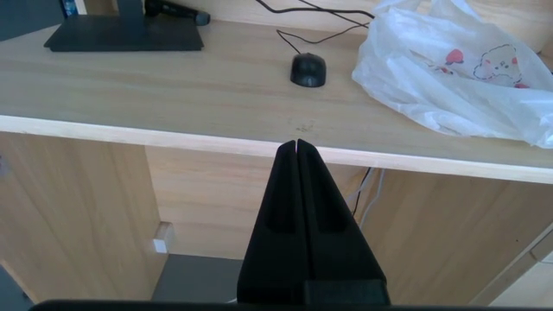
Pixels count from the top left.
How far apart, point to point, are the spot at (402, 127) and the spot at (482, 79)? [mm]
Between the spot at (402, 127) and the spot at (482, 79), the distance is 232 millimeters.
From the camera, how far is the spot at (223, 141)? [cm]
Looking through the camera, the spot at (223, 141) is about 28.0 centimeters away.
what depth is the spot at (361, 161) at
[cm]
The camera is separated from the spot at (361, 161) by 28.5 centimeters.
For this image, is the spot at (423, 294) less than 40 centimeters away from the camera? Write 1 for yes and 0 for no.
0
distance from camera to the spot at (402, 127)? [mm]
From the viewpoint of this photo, the spot at (402, 127) is 321 millimeters away.
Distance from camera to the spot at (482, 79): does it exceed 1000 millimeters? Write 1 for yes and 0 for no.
0
